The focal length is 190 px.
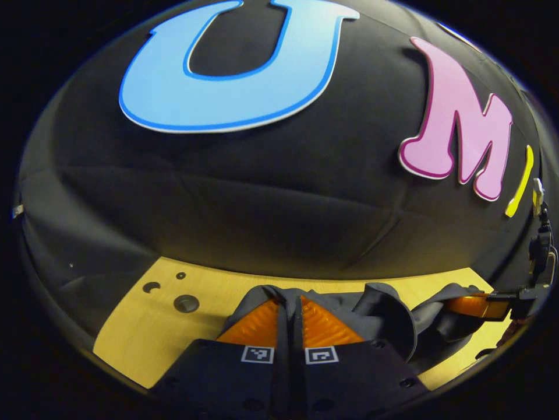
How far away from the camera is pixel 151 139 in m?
0.202

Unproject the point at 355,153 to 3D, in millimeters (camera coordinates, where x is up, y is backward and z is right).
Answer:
(78, -202, 90)

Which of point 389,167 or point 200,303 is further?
point 200,303

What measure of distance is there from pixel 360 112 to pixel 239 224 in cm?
24.4

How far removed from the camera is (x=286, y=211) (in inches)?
10.27

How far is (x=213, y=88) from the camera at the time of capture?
0.164 m

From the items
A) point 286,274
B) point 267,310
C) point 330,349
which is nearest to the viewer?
point 330,349

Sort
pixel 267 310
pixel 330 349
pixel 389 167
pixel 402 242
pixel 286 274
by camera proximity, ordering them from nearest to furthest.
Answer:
pixel 330 349, pixel 267 310, pixel 389 167, pixel 402 242, pixel 286 274

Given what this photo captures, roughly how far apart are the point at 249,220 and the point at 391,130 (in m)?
0.241

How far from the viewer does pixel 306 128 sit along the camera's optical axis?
18.9cm

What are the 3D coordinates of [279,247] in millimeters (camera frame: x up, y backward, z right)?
(-72, -312, 0)

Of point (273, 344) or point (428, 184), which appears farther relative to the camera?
point (428, 184)

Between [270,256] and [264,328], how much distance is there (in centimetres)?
24.8

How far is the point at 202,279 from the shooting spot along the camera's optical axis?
372 millimetres

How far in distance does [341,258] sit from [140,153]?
1.325 ft

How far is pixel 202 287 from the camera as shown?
349mm

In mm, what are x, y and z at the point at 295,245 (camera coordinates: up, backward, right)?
(-68, -307, 27)

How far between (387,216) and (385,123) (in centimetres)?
15.9

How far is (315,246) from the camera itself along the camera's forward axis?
12.02 inches

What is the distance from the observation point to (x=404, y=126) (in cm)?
16.9

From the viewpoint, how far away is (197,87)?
0.529 ft

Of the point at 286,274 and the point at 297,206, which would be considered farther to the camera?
the point at 286,274

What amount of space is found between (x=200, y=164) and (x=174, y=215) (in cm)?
12.2
